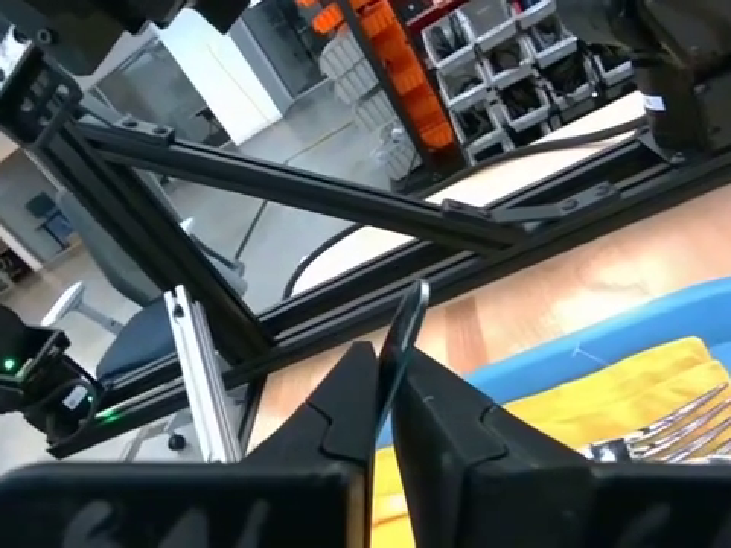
Give the depth of the spot at 547,194 relative to the camera. [mm] Return JSON.
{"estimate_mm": 372}
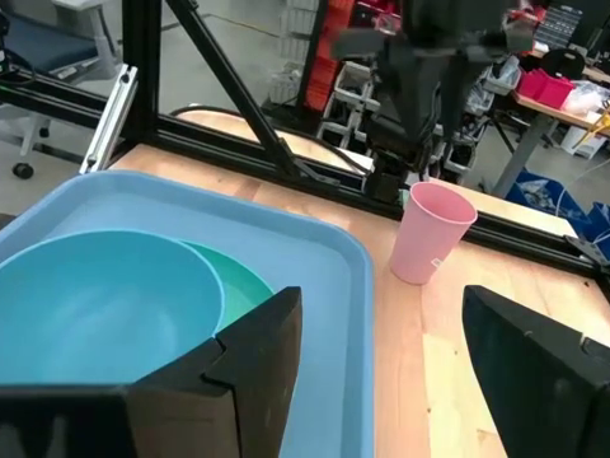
Give the depth of the spot at 374,24 relative to the camera. [mm] Return JSON.
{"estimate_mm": 1989}
